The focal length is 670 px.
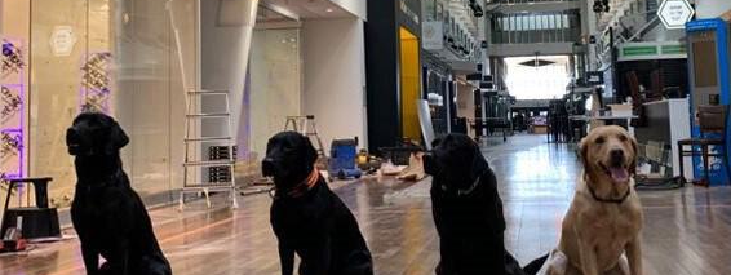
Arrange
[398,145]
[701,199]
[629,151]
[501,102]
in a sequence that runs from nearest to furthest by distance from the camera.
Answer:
[629,151]
[701,199]
[398,145]
[501,102]

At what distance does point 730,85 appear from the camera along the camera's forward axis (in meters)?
8.95

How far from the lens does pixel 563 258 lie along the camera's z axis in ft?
9.25

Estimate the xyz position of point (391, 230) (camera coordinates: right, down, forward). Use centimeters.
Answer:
(23, 79, 569)

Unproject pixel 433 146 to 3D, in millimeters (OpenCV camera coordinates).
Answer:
(268, 35, 2619)

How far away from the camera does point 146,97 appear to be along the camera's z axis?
8.83 m

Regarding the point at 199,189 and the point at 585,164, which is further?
the point at 199,189

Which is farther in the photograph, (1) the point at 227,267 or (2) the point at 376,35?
(2) the point at 376,35

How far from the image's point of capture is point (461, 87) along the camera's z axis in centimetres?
3422

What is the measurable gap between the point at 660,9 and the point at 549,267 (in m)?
14.2

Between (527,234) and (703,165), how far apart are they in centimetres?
460

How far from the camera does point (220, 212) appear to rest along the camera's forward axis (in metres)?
7.61

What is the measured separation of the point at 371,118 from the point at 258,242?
10255 millimetres

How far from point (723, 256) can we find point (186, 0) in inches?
304

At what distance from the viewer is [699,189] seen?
8062 mm

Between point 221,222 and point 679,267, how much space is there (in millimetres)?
4366

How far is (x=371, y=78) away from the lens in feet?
50.3

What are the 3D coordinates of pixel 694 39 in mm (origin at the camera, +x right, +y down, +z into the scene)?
(4685, -1398, 9312)

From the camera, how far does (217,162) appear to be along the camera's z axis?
7.83 meters

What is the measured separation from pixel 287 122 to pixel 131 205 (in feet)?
35.7

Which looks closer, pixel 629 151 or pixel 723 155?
pixel 629 151

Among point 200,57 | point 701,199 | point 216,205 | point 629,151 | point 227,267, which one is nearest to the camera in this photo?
point 629,151

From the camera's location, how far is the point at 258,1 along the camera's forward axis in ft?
39.9
